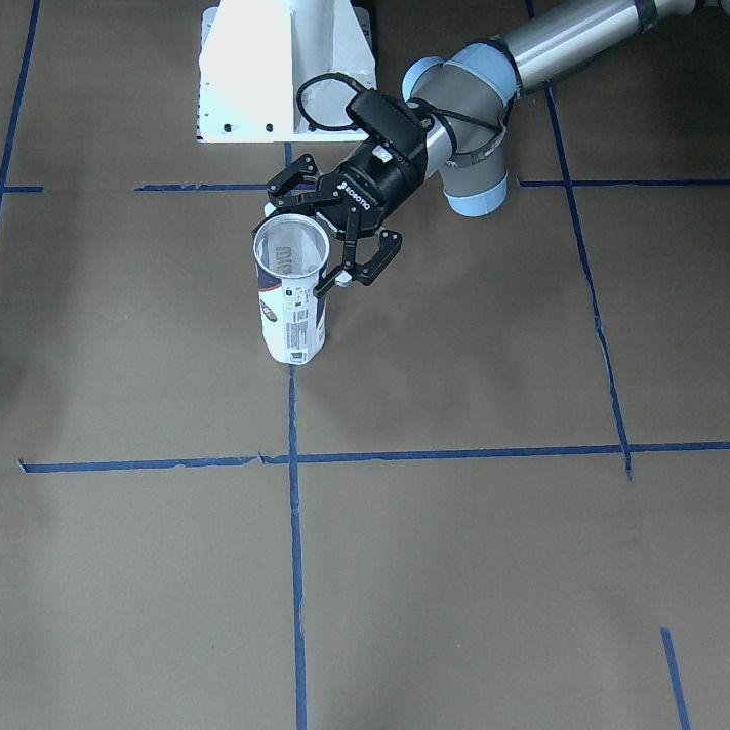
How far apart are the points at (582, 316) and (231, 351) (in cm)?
46.1
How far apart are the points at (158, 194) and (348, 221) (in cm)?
37.7
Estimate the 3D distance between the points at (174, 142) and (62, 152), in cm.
15.9
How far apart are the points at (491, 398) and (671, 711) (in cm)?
38.5
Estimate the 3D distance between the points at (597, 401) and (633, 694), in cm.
33.4
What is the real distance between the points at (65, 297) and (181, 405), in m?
0.22
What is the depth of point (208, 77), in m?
1.05
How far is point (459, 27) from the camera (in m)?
1.13
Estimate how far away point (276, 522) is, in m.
0.81
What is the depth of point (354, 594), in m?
0.78
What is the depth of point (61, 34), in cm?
109.2
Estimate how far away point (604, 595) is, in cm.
78.4
